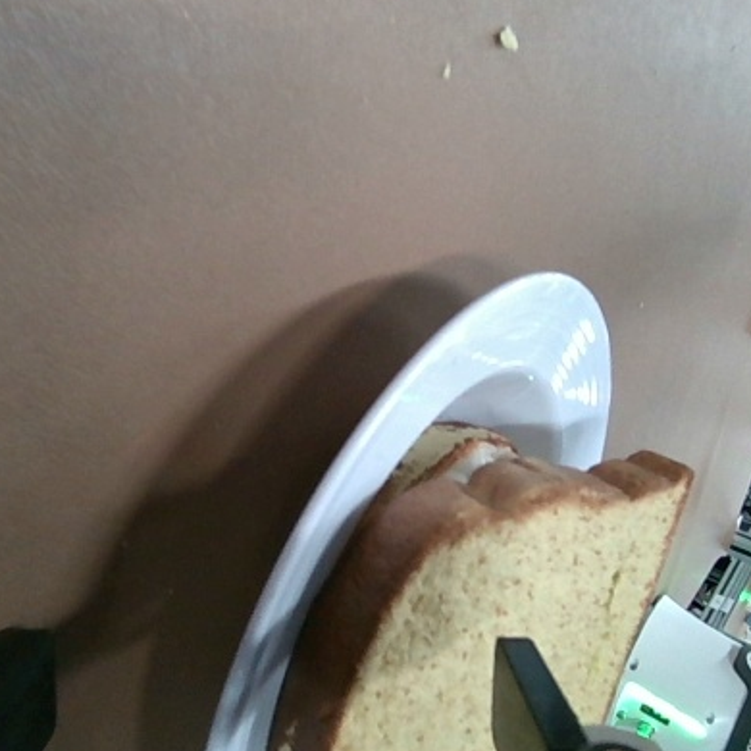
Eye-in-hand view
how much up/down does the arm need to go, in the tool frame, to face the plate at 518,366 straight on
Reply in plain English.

From the hand camera's perspective, the plate at 518,366 is offset from the gripper centerline by 6.5 cm up.

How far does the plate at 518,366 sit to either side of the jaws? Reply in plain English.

The left/right displacement of the plate at 518,366 relative to the tool tip is 6.9 cm right.

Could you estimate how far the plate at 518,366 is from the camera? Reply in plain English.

The plate at 518,366 sits 22.4 cm from the camera.

